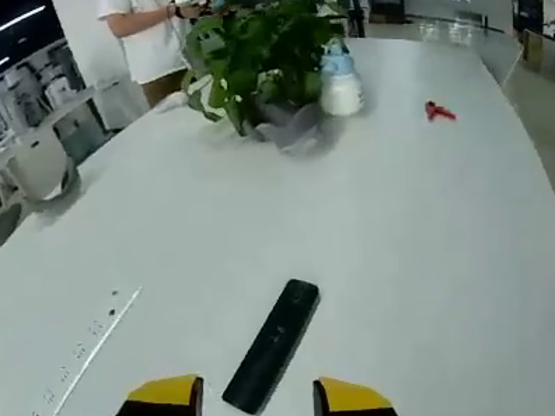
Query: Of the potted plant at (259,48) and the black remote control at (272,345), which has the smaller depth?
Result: black remote control
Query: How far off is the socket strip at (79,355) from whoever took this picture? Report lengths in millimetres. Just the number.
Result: 293
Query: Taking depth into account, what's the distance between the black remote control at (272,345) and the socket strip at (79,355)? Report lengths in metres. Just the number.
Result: 0.267
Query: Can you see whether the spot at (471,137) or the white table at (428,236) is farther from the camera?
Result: spot at (471,137)
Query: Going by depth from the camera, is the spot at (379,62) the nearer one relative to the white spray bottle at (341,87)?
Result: Nope
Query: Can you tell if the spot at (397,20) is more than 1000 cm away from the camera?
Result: Nope
